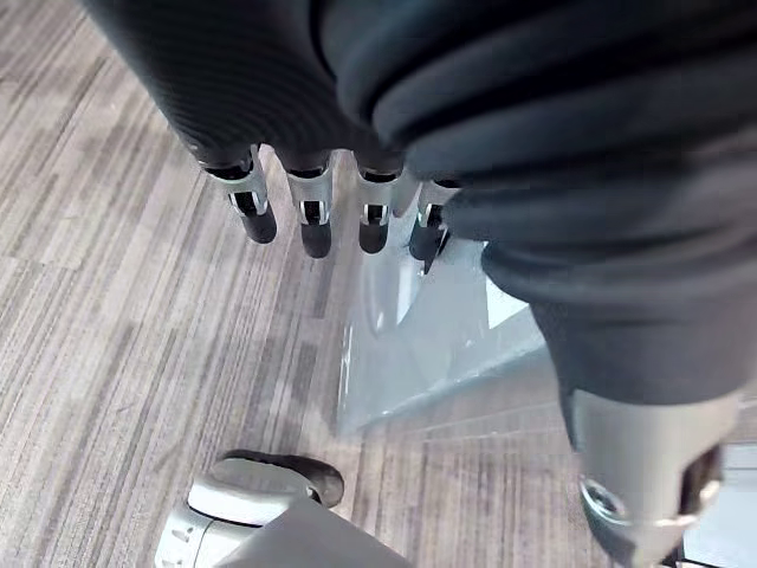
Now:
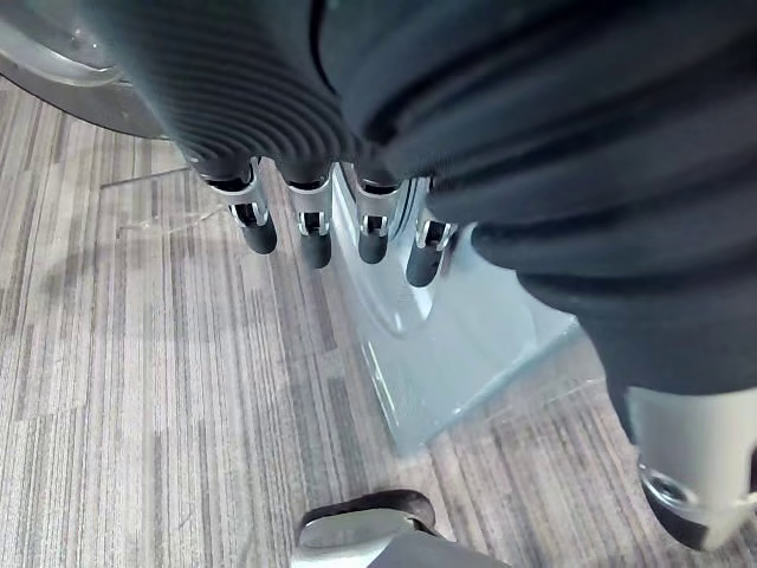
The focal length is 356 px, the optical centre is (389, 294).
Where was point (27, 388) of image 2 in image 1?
[30, 231]
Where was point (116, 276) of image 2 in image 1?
[152, 164]
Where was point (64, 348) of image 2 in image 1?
[78, 209]
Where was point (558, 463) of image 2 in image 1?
[467, 500]
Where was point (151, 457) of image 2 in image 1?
[118, 341]
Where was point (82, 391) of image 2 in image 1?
[79, 256]
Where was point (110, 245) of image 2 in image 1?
[158, 133]
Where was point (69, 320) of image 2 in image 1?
[93, 184]
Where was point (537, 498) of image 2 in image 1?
[436, 521]
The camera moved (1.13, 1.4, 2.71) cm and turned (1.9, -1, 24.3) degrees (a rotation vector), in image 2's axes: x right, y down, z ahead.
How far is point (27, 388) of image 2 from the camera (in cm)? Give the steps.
Match in image 1: (30, 231)
Lens distortion: small
With the camera's turn undone = (30, 231) rotated by (-1.9, 1, -24.3) degrees = (50, 393)
Disparity in x = 50 - 27 = 23 px
Pixels from centre = 50 - 389 = -339 px
Depth = (focal length × move right - pixels from centre × move ahead) / disparity = (356 × 1.13 - (-339) × 2.71) / 23 = (402.28 - (-918.69)) / 23 = 1320.97 / 23 = 57.4 cm
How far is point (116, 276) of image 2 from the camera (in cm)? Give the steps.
Match in image 1: (152, 164)
Lens distortion: small
With the camera's turn undone = (152, 164) rotated by (-1.9, 1, -24.3) degrees = (133, 284)
Disparity in x = 133 - 116 = 17 px
Pixels from centre = 133 - 389 = -256 px
Depth = (focal length × move right - pixels from centre × move ahead) / disparity = (356 × 1.13 - (-256) × 2.71) / 17 = (402.28 - (-693.76)) / 17 = 1096.04 / 17 = 64.5 cm
